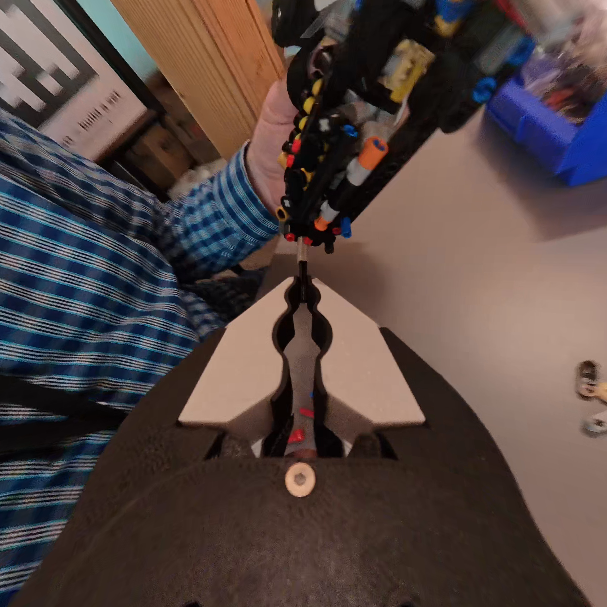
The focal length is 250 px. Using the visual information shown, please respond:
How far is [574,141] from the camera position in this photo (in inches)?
7.24

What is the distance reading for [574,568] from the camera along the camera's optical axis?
12.7 centimetres

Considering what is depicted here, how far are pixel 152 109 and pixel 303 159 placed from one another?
0.564 m

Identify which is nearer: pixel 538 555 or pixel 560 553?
pixel 538 555

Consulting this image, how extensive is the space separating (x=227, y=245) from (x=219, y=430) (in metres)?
0.281

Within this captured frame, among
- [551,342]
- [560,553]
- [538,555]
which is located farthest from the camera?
[551,342]

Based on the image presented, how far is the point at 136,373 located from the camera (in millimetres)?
229

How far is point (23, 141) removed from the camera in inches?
8.66

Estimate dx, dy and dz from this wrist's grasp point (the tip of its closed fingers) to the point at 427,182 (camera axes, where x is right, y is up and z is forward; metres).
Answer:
(0.148, 0.130, 0.152)

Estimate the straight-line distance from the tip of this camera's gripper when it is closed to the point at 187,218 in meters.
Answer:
0.233

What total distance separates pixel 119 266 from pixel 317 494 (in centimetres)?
25.5

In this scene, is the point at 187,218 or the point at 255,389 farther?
the point at 187,218

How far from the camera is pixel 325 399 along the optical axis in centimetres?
7.1

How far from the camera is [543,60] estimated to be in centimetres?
24.0

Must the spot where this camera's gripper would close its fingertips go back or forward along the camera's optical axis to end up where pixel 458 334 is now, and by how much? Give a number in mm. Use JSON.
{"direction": "forward", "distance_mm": 53}

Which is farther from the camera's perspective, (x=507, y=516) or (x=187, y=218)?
(x=187, y=218)

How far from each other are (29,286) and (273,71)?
0.634 m

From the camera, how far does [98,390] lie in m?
0.208

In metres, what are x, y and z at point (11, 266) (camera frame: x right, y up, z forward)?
(-0.205, 0.026, 0.179)

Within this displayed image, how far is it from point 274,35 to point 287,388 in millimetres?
200

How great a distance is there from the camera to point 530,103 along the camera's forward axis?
226 mm

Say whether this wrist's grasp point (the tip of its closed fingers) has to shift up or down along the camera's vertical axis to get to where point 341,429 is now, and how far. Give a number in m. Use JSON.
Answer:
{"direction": "down", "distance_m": 0.050}

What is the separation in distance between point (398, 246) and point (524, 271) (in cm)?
10.9

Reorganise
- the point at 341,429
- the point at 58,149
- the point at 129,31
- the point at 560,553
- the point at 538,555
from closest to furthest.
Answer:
the point at 538,555, the point at 341,429, the point at 560,553, the point at 58,149, the point at 129,31

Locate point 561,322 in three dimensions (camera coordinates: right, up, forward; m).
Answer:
(0.182, -0.014, 0.180)

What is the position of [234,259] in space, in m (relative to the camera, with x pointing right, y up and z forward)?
(-0.093, 0.060, 0.343)

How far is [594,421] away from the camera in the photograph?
145 millimetres
